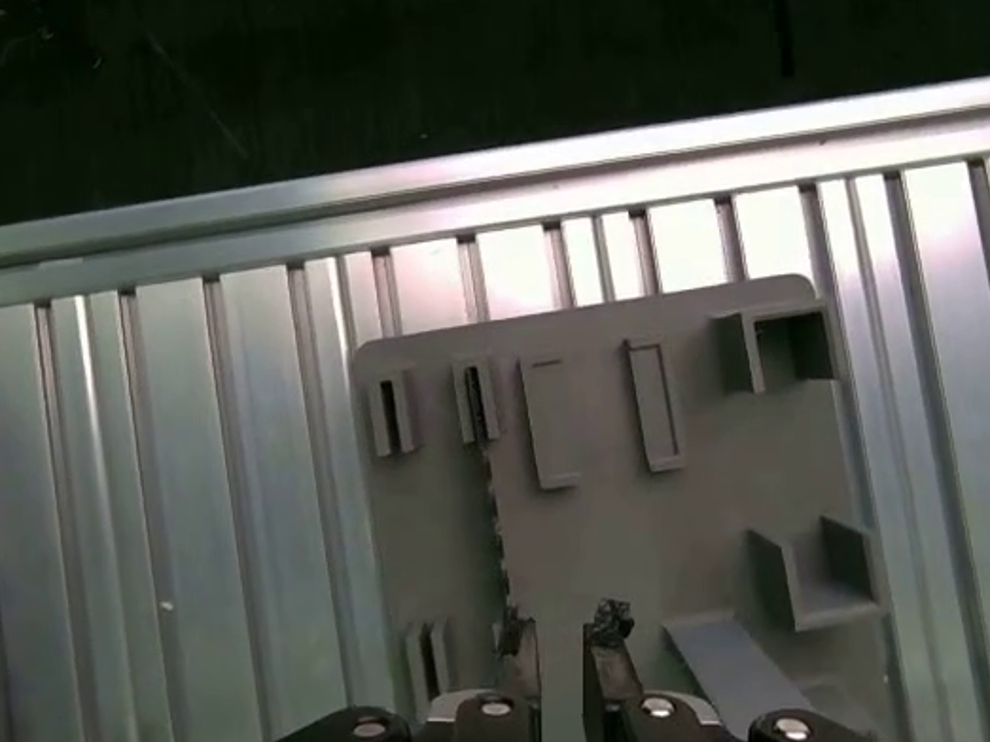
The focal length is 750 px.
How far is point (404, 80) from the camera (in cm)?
117.7
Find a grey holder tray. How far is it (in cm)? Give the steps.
Position in the image: (640, 451)
Edge pixels: (383, 568), (851, 501)
Apparent size = sqrt((851 - 383)^2 + (568 - 501)^2) = 473 px
Physical size ≈ 20.9 cm
Depth = focal length * physical size / apparent size = 750 * 20.9 / 473 = 33.1 cm
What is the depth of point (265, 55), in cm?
118.4
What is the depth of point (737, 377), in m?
0.314
